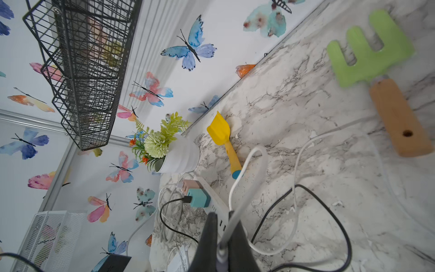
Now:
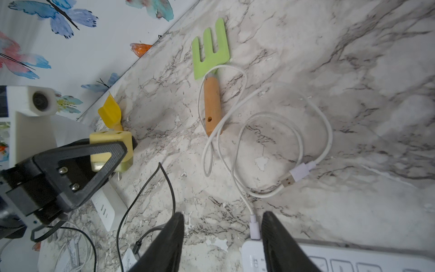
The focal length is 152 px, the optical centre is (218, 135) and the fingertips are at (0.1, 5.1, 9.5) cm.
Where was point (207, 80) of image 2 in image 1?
[380, 84]
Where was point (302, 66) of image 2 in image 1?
out of view
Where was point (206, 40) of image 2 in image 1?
[354, 40]
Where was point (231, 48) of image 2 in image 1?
[412, 39]
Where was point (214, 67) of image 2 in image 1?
[381, 67]
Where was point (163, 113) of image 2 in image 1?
[288, 129]
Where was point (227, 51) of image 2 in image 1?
[406, 43]
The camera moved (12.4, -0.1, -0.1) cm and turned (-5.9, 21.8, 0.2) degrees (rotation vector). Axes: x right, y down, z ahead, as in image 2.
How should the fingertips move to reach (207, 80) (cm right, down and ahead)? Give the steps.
In image 1: (380, 84)
Lens distortion: small
Without the rotation = (380, 84) rotated by (5.9, -21.8, -0.2) degrees = (292, 81)
Parallax in x = 292 - 207 = 85 px
Pixels from centre = 292 - 218 = 74 px
Depth = (focal length * move right - pixels from centre * move ahead) / parallax = (152 * 12.4 - 74 * (-0.1)) / 85 = (1884.8 - (-7.4)) / 85 = 1892.2 / 85 = 22.3 cm
Right of the camera ~ -1.7 cm
Down from the camera ~ -7.4 cm
From the fingertips = (right, down, depth) - fingertips = (-1.7, -7.4, 22.3) - (0.1, 5.1, 9.5) = (-1.8, -12.5, 12.8) cm
Would the fingertips close on that exact spot? no
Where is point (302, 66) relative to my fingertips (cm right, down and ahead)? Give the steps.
In image 1: out of view, so can't triangulate
Depth ~ 17.5 cm
Right of the camera ~ 9.6 cm
Down from the camera ~ -7.3 cm
From the fingertips = (right, down, depth) - fingertips = (9.6, -7.3, 17.5) - (0.1, 5.1, 9.5) = (9.5, -12.4, 8.0) cm
Would the fingertips close on that exact spot? no
